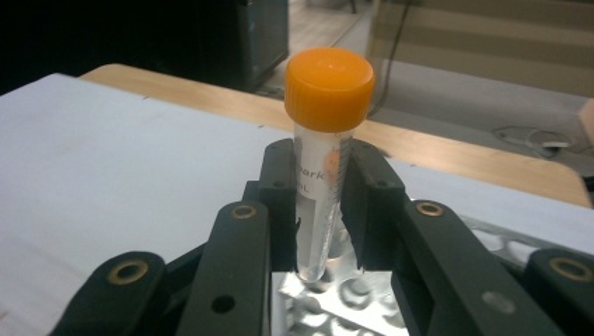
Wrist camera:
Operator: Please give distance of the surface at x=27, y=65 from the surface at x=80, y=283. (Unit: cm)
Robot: About 94.1 centimeters, straight-line.
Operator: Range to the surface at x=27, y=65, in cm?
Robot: The depth is 86.7 centimeters.
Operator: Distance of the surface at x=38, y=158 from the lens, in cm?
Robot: I'd say 36.0 centimeters.
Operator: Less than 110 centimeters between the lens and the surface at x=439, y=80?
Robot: no
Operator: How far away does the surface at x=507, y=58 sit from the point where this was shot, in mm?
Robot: I'd say 1222 millimeters.
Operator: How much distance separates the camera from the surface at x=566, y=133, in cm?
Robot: I'd say 160.5 centimeters.
